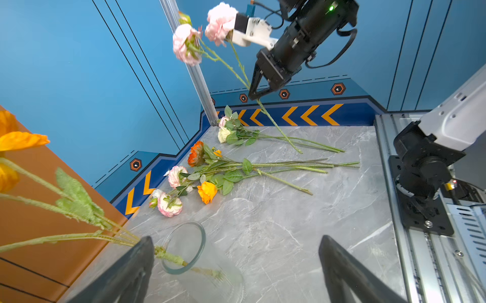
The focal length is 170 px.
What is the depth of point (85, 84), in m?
0.49
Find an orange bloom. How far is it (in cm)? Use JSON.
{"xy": [206, 191], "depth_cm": 52.0}
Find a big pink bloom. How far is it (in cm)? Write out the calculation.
Pixel: (221, 15)
Opposite edges: (208, 21), (234, 26)
Span in pixels = √((234 - 208)² + (26 - 21)²) = 26 px
Real span ≈ 5.1 cm
Distance from the camera = focal length × real span / span in pixels = 170 × 5.1 / 26 = 33.3 cm
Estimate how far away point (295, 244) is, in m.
0.38
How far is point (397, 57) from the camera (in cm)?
50.6
